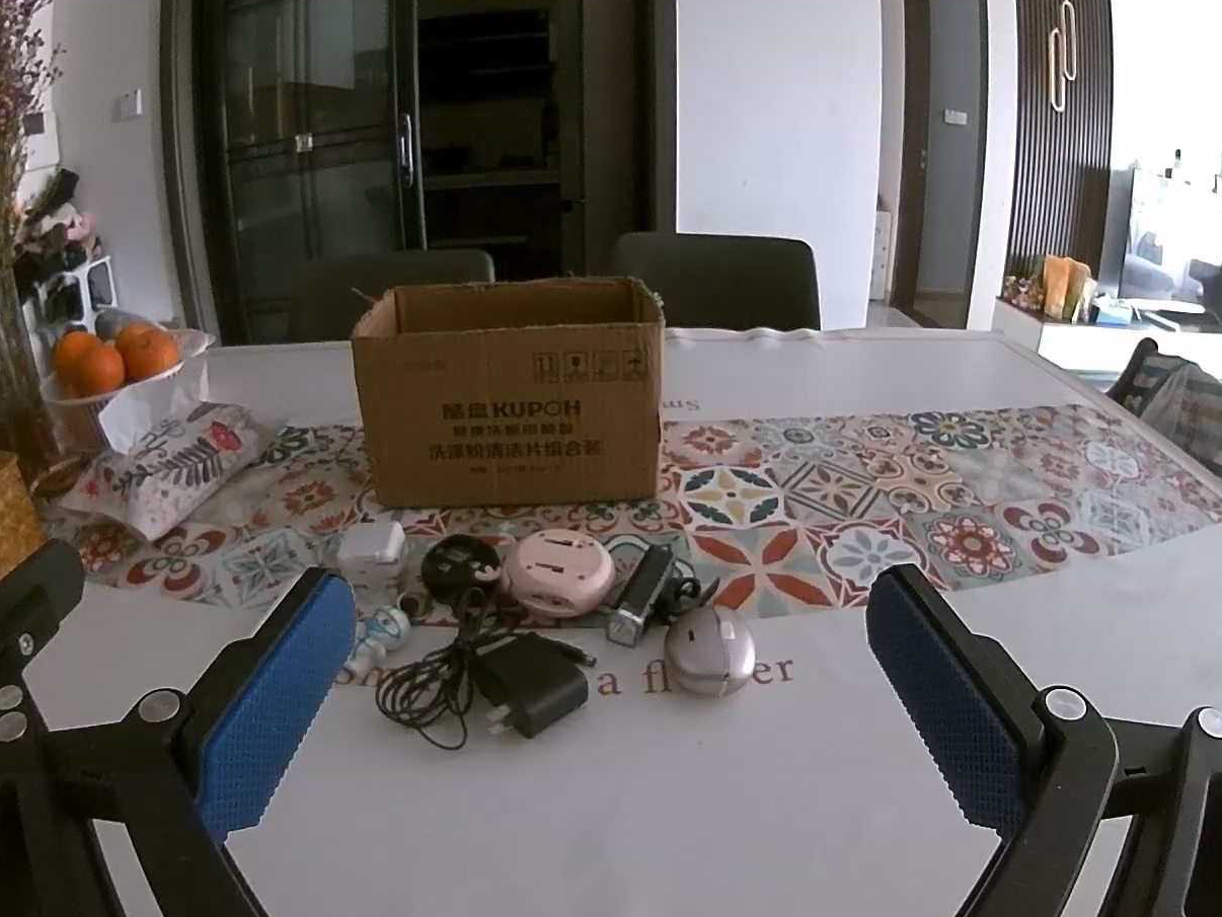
If a sorter got both items wrong, which would it have put in the 'small' bin: the silver mouse or the cardboard box located at (523, 392)?
the cardboard box
Would the silver mouse overhang the gripper more than the cardboard box located at (523, 392) does?
no
